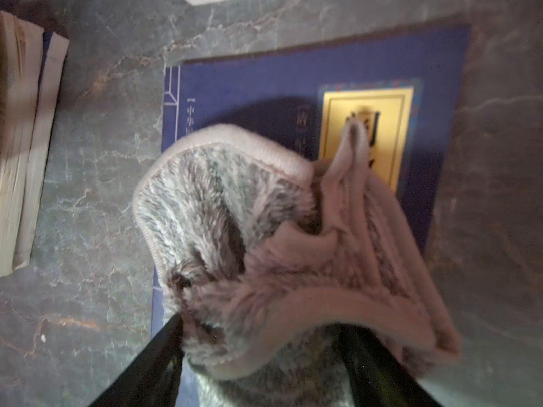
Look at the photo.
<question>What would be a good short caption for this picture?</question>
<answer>A gripper reaches for a crumpled, fluffy cloth lying on a book.</answer>
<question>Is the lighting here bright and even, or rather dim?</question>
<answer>It's rather dim, with shadowy patches around the scene.</answer>
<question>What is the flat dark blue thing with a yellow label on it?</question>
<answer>It's a book with a dark blue cover.</answer>
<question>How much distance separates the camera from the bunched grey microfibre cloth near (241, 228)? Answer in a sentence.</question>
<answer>From where the picture was taken, the bunched grey microfibre cloth near (241, 228) is about 8.9 cm away.</answer>
